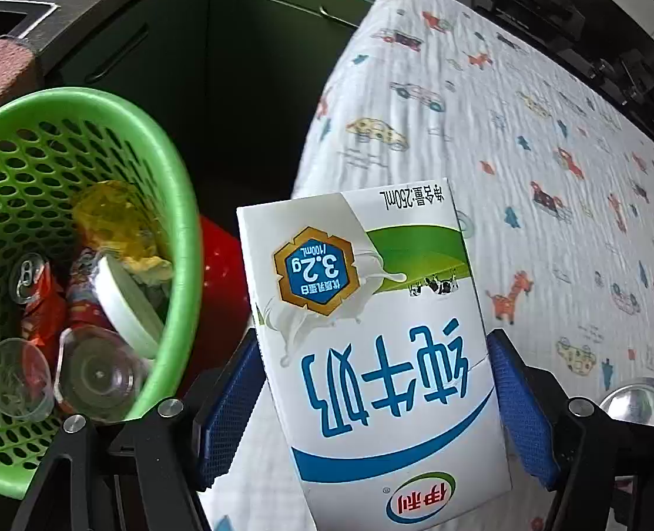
**Question:** How far is point column 180, row 415 from where the picture was taken? Report lengths in cm. Roughly is fine. Reply in plain English.
**Answer:** Somewhere near 8 cm.

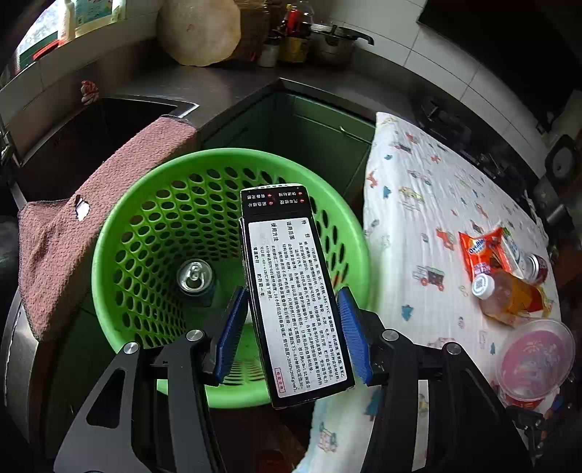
**Question:** How far is point column 466, row 307 from where the picture was taken? Report lengths in cm. Roughly is fine. Reply in plain English.
**Answer:** Somewhere near 22 cm.

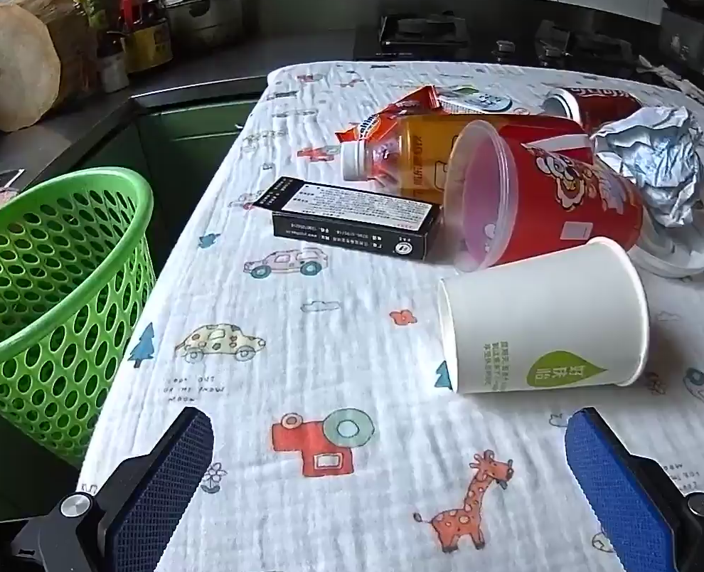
**Question:** How far is point column 499, row 393 from where the picture was taken? Report lengths in cm. Roughly is fine. Reply in plain English.
**Answer:** Somewhere near 20 cm.

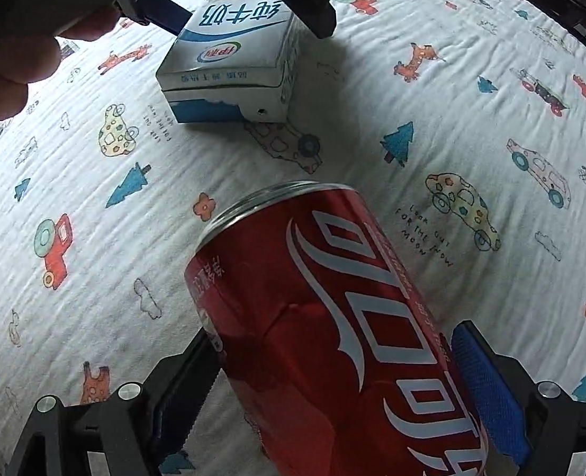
**Question:** How far is point column 122, row 192 from where the picture was taken? Report lengths in cm. Roughly is fine. Reply in plain English.
**Answer:** Somewhere near 16 cm.

